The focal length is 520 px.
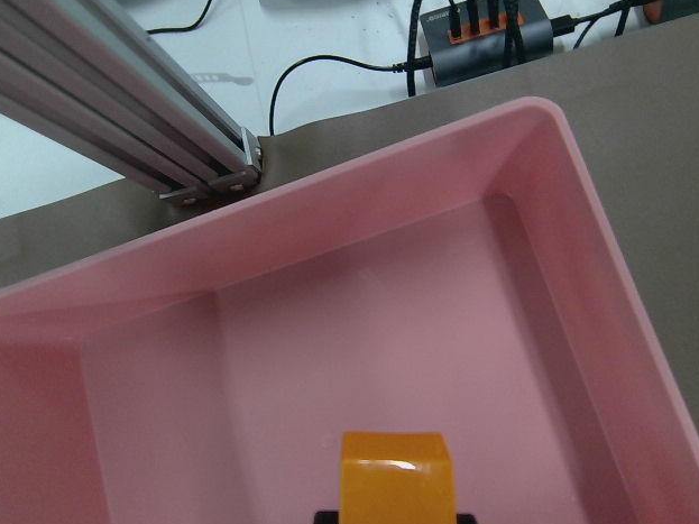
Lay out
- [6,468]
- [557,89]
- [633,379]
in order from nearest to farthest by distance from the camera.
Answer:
1. [633,379]
2. [6,468]
3. [557,89]

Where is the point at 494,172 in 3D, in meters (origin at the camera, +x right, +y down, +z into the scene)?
(0.078, -0.049, 0.280)

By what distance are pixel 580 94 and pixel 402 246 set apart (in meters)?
0.141

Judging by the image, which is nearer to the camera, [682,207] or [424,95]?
[682,207]

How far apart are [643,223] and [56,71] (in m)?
0.300

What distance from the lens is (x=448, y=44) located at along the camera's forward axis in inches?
16.39

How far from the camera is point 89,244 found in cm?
36.4

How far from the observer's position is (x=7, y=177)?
0.521m

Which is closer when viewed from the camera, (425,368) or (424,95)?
(425,368)

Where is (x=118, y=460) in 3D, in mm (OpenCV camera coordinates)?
(-148, 127, 333)

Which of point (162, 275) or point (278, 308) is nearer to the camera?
point (162, 275)

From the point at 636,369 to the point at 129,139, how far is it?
0.253 meters

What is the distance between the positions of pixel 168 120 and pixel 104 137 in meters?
0.032

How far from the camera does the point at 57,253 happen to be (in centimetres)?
36.8

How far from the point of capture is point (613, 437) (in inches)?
10.90

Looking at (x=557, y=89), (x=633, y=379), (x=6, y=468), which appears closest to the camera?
(x=633, y=379)

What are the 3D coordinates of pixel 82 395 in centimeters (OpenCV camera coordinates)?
(-17.6, 8.8, 34.2)

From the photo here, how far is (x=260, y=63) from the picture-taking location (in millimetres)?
483

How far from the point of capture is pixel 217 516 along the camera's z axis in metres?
0.315

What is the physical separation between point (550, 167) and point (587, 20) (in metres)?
0.244

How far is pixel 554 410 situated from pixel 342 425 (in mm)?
121

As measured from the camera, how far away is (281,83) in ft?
1.504

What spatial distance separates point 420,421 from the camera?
30.0 centimetres
